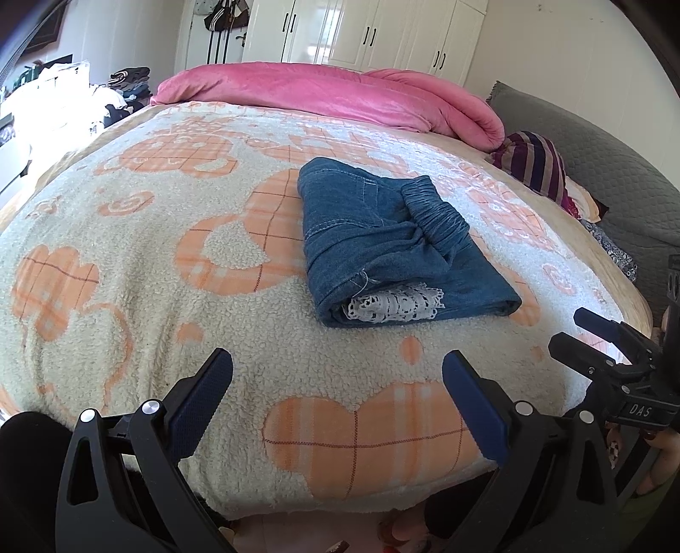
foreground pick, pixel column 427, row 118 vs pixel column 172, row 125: pixel column 172, row 125
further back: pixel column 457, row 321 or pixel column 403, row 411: pixel column 457, row 321
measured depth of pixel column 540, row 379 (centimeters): 17
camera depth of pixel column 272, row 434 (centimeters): 12
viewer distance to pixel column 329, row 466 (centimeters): 12
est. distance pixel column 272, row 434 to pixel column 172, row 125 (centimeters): 63
